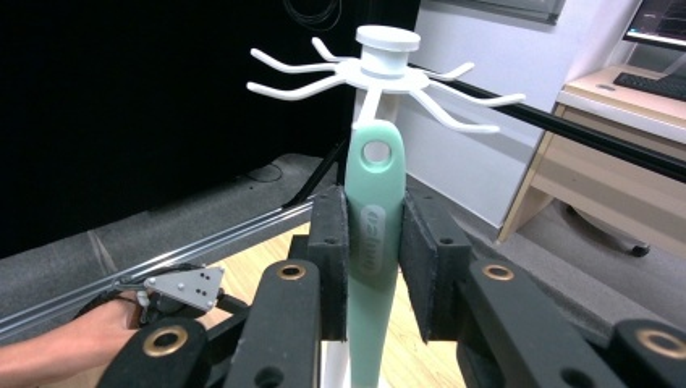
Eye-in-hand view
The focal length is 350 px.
The green handle at (x=372, y=235) is how far from the camera (inches)? Roughly is fine. Format: JSON -> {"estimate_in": 4}
The hooks at (x=379, y=78) to the spot at (x=481, y=350), how far (inches)? Roughly is fine. Format: JSON -> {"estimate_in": 4}
How much distance separates the camera from the spot at (x=406, y=254) (inches)? Roughly is fine. Format: JSON -> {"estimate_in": 4}
Which is farther from the spot the photo was taken from, the hooks at (x=379, y=78) or the spot at (x=591, y=31)? Format: JSON -> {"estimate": "spot at (x=591, y=31)"}
At what distance from the camera does the spot at (x=31, y=215) appear (inches)? Roughly is fine. Format: JSON -> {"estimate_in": 46}
